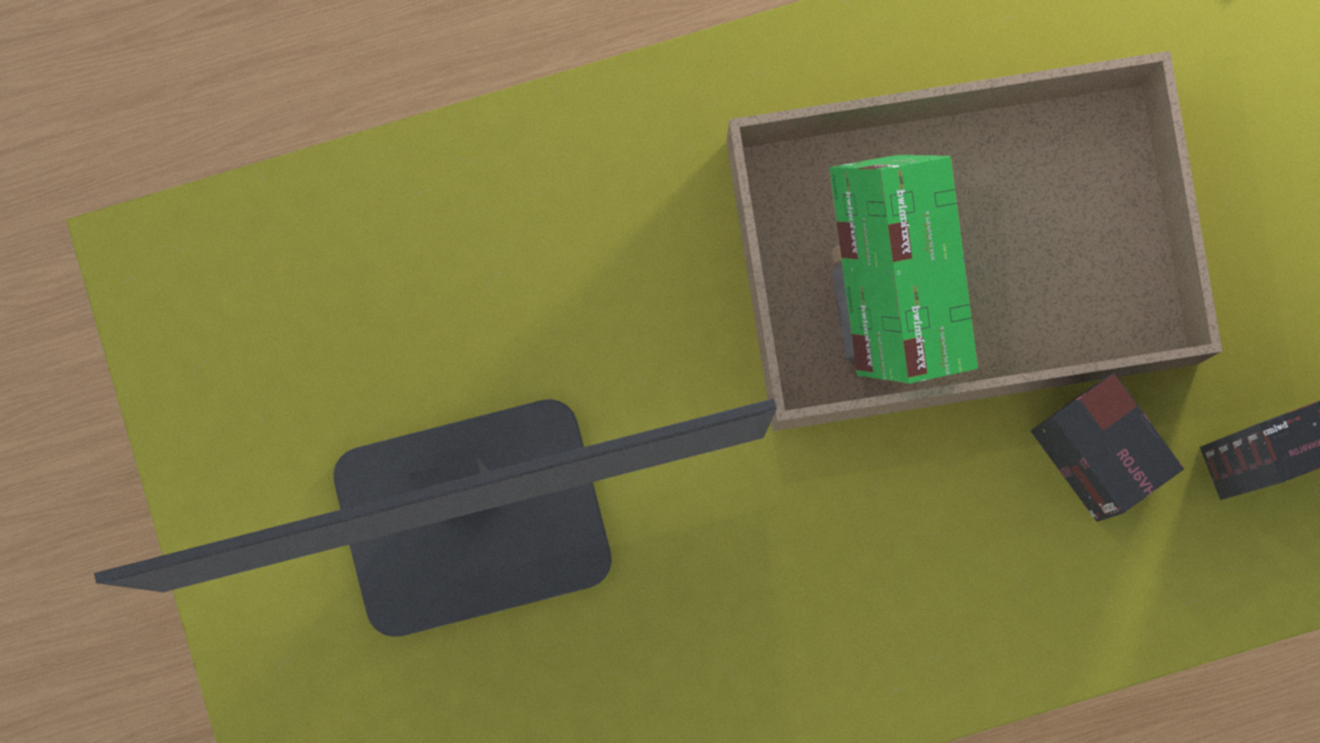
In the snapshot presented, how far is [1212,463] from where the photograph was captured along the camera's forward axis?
2.797 metres

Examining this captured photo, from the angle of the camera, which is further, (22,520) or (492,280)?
(22,520)

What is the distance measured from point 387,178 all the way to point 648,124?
0.236 metres

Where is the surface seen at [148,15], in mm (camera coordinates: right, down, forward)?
(-562, -391, 3542)

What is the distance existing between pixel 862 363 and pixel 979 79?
0.301m

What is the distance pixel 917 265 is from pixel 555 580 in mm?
432

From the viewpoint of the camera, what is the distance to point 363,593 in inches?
110.69

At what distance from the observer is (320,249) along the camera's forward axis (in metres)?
2.848

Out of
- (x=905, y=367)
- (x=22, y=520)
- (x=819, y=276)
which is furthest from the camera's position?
(x=22, y=520)

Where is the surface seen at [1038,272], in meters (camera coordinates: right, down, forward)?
(0.334, -0.088, 2.843)

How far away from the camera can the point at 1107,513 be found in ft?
8.983

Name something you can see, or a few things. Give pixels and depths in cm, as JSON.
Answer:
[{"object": "monitor", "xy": [471, 545], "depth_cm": 281.5}]

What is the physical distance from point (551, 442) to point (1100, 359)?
48.9 centimetres

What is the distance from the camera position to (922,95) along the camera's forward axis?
2.739 m

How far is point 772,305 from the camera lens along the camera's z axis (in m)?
2.841

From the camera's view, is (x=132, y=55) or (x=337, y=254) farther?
(x=132, y=55)

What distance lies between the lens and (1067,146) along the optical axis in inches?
112.32

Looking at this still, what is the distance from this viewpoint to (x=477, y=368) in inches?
111.77
